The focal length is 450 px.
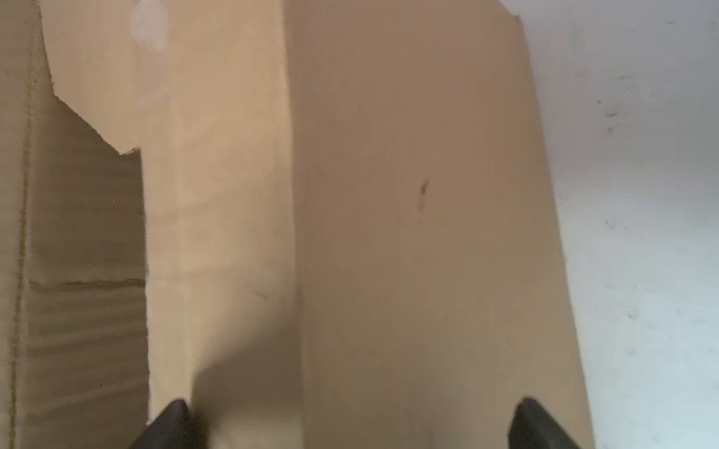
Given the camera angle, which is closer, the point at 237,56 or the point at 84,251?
the point at 237,56

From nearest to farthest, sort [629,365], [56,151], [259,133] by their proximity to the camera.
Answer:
[259,133] < [56,151] < [629,365]

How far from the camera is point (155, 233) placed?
0.324 feet

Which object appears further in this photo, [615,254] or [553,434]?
[615,254]

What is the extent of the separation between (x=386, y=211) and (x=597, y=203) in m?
0.14

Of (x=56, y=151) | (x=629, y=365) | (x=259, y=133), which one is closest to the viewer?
(x=259, y=133)

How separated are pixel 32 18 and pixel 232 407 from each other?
16.6cm

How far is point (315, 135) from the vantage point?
0.08 meters

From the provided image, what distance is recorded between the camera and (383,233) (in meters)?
0.10

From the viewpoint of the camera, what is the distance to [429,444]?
0.10 meters

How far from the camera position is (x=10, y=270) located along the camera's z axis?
0.15m

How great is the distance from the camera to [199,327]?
0.294ft

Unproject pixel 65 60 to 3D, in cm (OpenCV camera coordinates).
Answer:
(-10.4, -5.4, 15.1)

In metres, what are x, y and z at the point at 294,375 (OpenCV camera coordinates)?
(-0.010, 0.022, 0.075)

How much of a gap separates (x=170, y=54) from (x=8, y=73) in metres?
0.11

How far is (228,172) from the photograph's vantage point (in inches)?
3.32

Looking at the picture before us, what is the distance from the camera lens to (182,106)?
9.2 cm

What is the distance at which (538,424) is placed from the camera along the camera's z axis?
0.09 m

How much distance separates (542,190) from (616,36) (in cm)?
7.0

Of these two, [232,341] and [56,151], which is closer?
[232,341]

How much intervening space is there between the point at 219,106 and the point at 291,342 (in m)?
0.04

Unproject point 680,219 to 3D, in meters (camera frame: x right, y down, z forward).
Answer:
(0.124, -0.003, 0.174)

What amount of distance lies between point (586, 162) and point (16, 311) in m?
0.22
